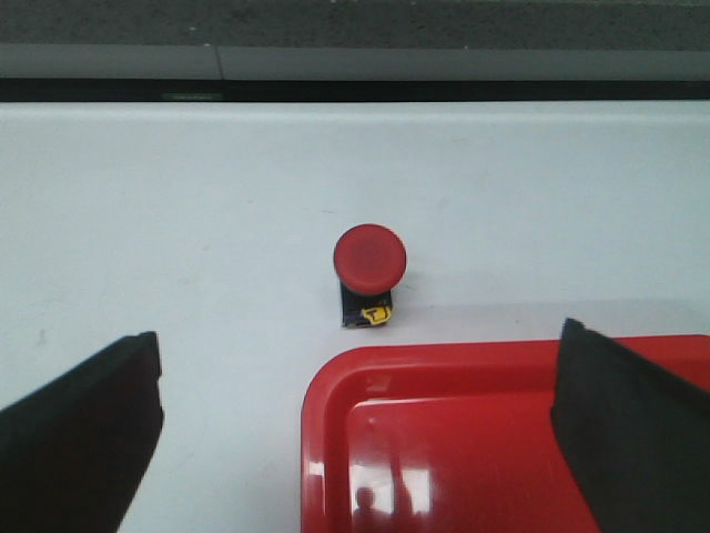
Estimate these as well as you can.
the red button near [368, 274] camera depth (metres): 0.28
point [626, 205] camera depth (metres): 0.39
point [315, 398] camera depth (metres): 0.29
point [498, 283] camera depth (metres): 0.36
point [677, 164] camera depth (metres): 0.41
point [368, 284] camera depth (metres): 0.28
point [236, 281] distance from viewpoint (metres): 0.35
